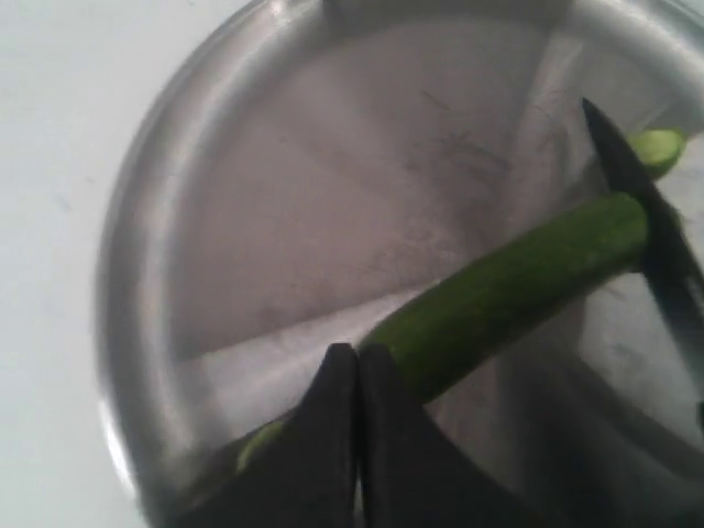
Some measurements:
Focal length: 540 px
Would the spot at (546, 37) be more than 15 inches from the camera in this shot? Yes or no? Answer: no
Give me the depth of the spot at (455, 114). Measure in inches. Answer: 8.2 inches or so.
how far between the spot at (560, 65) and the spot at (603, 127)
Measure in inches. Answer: 1.3 inches or so.
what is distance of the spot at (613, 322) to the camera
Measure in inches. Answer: It's 7.4 inches away.
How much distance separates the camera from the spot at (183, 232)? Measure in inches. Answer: Roughly 7.4 inches from the viewpoint.
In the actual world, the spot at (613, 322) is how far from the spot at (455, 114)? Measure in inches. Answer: The distance is about 3.7 inches.
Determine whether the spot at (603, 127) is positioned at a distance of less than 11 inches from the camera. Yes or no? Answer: yes
